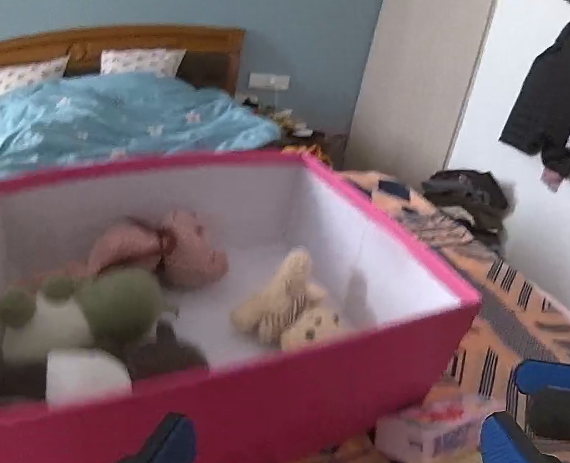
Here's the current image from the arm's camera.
Quick check: how far is the bed at (86,126) from the wooden headboard at (86,44)? (in mm) Return JSON.
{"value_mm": 869}
Q: distance between point (447,339) and the small white carton at (430,426)? (in mm) Return JSON.
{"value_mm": 52}
Out of the wooden headboard at (86,44) and point (126,406), which is closer in? Return JSON.
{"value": "point (126,406)"}
Report the depth value at the bed at (86,126). (in mm) Return JSON.
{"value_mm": 1178}
What's the distance to the small white carton at (430,426) from the camera position? (in mm) Return JSON.
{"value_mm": 185}
